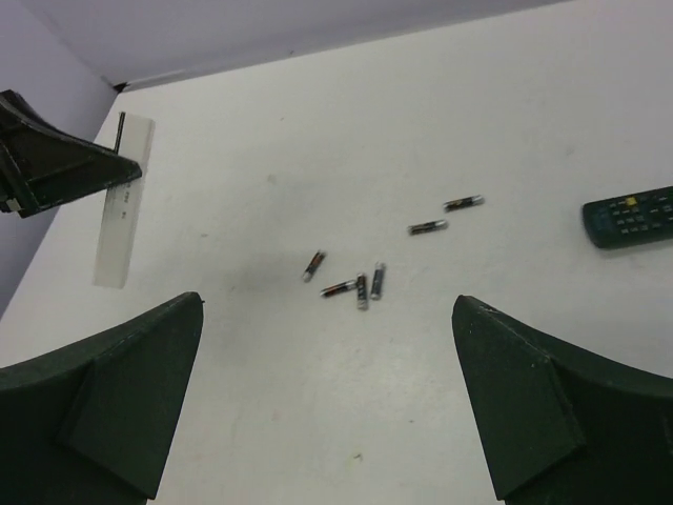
If we want the long white strip and the black remote less likely to touch, which way should the black remote be nudged sideways in the picture, right or left?
Answer: right
In the camera's view, would moving the gripper a little to the right bring it sideways nearer to the long white strip?
Answer: no
From the camera's view, is it false that the black remote is to the right of the gripper?
Answer: no
If this photo were flipped upside down, would the long white strip appear above the black remote?
Answer: no
Taking the top-left corner as the origin, which would have the maximum y pixel coordinate, the black remote or the long white strip?
Answer: the black remote
